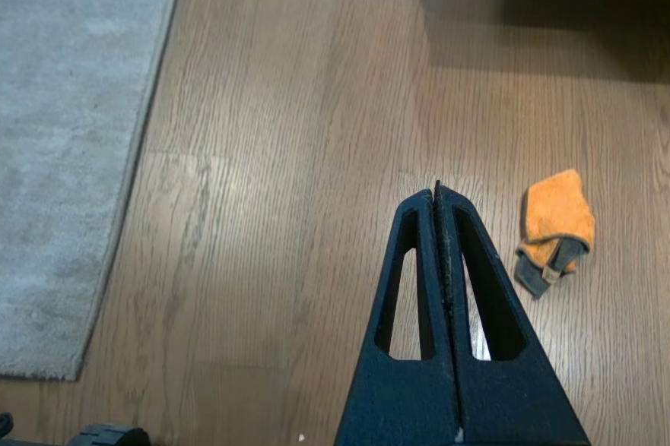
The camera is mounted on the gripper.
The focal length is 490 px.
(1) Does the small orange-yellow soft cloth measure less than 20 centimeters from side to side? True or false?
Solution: true
